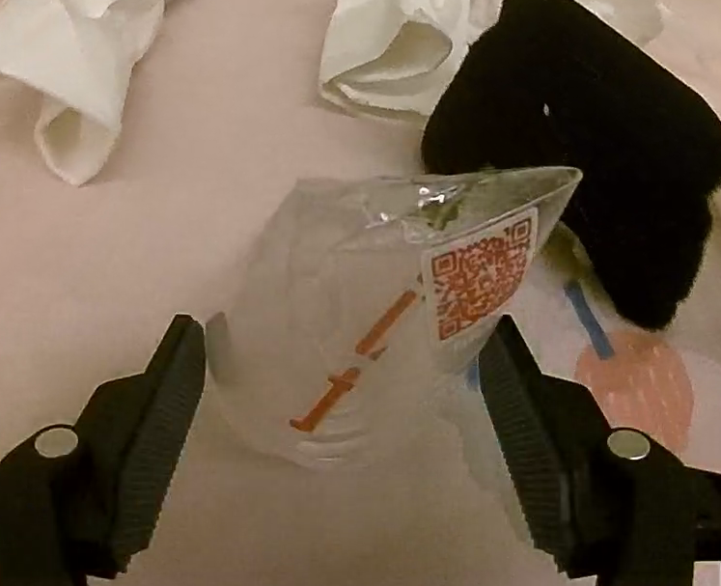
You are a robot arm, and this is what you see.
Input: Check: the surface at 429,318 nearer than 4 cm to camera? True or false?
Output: false
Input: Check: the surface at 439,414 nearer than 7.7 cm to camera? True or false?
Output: false
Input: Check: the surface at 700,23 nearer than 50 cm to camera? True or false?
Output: true
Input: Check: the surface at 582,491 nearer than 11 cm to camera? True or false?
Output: true
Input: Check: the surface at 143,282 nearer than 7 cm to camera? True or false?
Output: false
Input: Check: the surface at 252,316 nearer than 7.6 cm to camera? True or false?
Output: false
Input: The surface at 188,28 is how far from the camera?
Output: ~22.4 cm
